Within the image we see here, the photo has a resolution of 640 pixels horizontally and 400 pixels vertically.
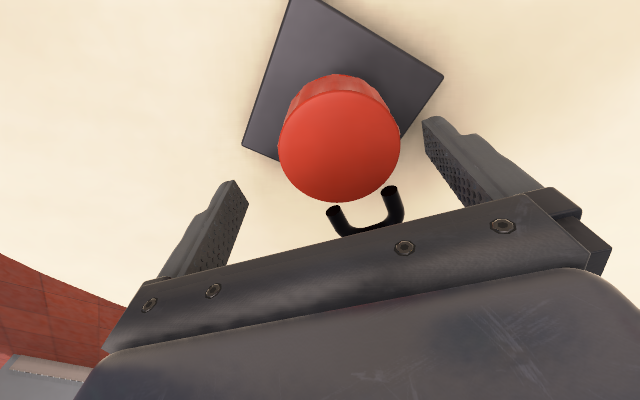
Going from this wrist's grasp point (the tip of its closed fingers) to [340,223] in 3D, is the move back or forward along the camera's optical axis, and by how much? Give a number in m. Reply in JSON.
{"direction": "back", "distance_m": 0.026}

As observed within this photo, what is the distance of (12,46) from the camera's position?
15.3cm

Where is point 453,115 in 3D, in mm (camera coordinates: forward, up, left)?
(173, 55, -88)

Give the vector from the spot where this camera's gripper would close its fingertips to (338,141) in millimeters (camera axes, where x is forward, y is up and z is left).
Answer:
(-46, 4, -4)

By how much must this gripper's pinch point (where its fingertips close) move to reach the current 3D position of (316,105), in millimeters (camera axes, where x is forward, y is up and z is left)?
(-54, 16, 5)

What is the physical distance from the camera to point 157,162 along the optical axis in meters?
0.197

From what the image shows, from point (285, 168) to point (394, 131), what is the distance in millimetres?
48

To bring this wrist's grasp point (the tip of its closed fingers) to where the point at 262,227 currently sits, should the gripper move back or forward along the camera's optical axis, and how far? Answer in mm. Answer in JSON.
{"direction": "forward", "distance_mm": 78}

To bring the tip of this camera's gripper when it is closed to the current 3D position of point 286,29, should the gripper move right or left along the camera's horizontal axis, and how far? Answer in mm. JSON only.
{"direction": "left", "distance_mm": 20}

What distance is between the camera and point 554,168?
0.195 metres

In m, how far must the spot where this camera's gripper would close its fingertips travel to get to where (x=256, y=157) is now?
0.064

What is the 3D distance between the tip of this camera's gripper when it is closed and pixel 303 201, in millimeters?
67

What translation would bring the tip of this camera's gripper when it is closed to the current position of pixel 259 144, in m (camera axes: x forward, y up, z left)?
(0.013, 0.015, 0.042)

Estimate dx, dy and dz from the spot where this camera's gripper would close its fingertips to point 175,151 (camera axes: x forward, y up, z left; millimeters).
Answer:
(36, 15, 108)

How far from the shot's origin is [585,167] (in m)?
0.194

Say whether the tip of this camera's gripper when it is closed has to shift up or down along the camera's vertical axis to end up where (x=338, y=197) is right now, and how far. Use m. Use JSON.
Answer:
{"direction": "down", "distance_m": 0.019}

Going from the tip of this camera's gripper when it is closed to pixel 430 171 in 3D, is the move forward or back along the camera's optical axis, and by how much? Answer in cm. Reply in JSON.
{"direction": "forward", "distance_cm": 4.3}

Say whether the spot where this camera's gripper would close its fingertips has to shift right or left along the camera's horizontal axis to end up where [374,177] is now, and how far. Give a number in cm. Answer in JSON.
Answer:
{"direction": "right", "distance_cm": 2.1}

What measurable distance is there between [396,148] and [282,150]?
0.157 feet

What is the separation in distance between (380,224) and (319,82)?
7.3 cm
